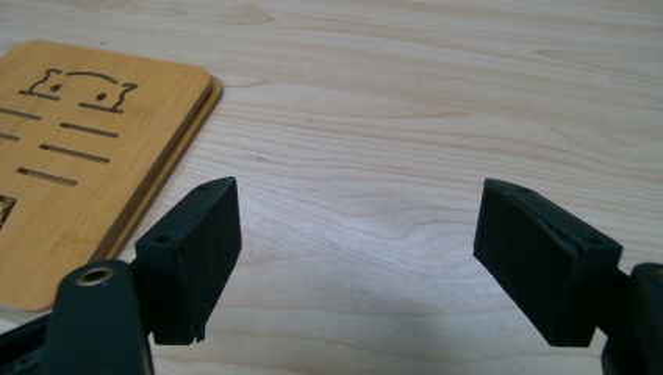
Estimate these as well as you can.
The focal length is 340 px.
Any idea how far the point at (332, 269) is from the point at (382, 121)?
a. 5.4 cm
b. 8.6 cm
b. 8.6 cm
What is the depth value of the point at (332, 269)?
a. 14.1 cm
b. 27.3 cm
a. 14.1 cm
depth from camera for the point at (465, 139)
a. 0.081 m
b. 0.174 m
b. 0.174 m
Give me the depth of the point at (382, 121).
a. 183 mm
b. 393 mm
a. 183 mm
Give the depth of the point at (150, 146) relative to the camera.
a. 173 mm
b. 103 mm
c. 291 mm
a. 173 mm
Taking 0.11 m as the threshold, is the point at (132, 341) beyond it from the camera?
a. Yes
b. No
b. No
